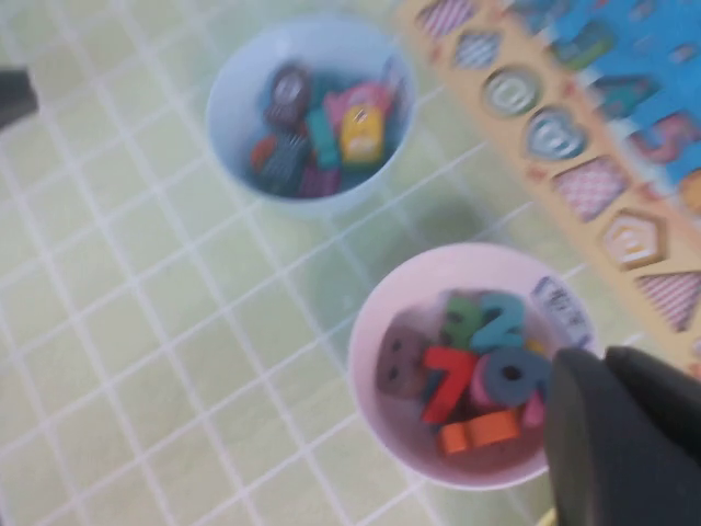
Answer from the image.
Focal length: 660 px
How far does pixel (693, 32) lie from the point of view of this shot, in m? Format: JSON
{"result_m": 0.422}
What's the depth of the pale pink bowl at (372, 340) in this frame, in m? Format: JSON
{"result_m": 0.358}
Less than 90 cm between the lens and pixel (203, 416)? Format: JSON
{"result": true}
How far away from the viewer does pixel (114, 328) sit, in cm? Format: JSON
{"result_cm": 41.5}
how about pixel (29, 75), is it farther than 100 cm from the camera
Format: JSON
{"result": false}
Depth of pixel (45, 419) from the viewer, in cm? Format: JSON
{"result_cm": 40.0}
